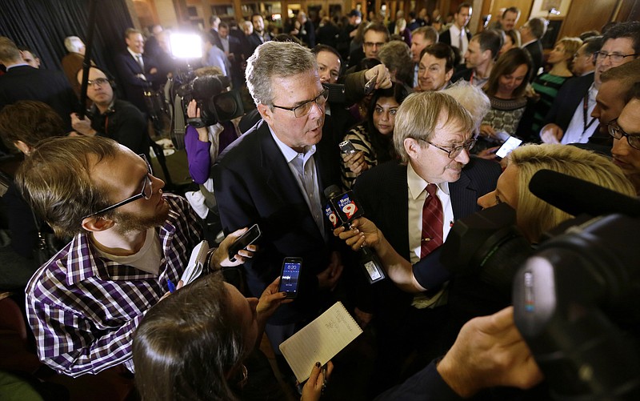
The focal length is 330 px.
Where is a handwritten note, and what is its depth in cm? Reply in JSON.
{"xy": [320, 340], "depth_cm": 72.3}
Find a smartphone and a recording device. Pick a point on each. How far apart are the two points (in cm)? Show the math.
Smartphone: at (290, 276), depth ≈ 82.2 cm
Recording device: at (344, 218), depth ≈ 79.0 cm
Gap across the image ≈ 19.6 cm
Depth gap = 82.2 - 79.0 = 3.2 cm
Straight-line distance = √(gap across the image² + depth gap²) = √(19.6² + 3.2²) = 19.9 cm
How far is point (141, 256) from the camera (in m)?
0.804
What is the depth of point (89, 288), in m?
0.710
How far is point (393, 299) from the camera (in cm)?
96.8
